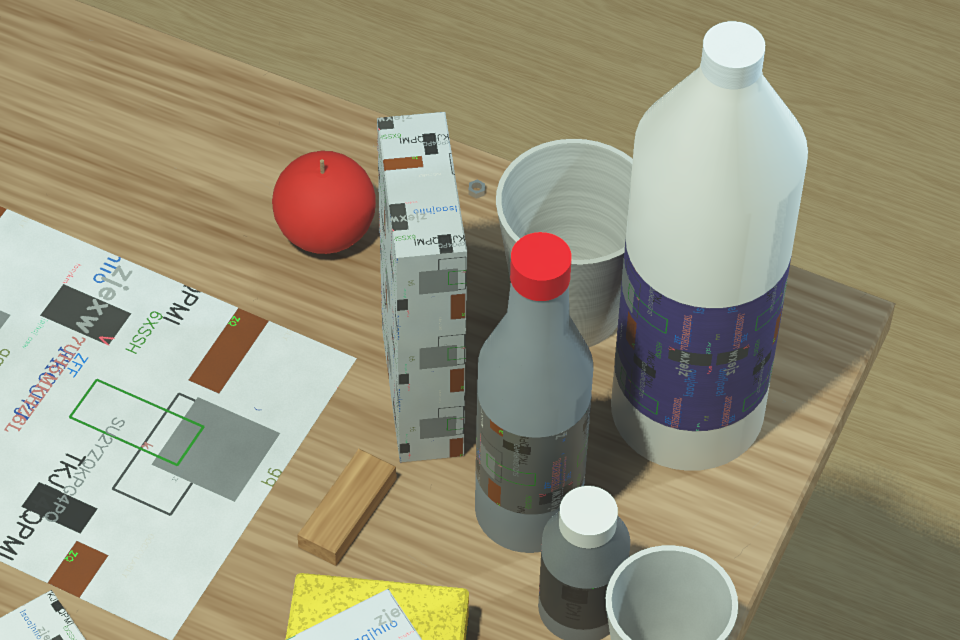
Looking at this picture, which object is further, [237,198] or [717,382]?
[237,198]

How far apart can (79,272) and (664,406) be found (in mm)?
366

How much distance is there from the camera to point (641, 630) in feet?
4.99

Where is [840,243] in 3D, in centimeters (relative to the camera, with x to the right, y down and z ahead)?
(36.3, -7.7, 286.8)

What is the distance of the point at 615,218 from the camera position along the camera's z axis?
1643 millimetres

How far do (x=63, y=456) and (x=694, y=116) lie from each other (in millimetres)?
434

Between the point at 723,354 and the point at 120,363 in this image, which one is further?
the point at 120,363

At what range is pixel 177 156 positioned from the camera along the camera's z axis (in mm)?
1734

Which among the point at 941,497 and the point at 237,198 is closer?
the point at 237,198

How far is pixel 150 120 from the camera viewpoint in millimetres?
1751

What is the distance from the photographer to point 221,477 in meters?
1.60

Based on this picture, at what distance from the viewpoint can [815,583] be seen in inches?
103.72

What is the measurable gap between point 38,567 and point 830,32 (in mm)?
1657

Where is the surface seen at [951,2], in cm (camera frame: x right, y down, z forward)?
(50.7, -34.2, 306.3)

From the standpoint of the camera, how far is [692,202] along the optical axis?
1417 millimetres

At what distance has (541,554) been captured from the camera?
4.938ft

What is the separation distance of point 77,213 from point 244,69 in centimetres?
14.9
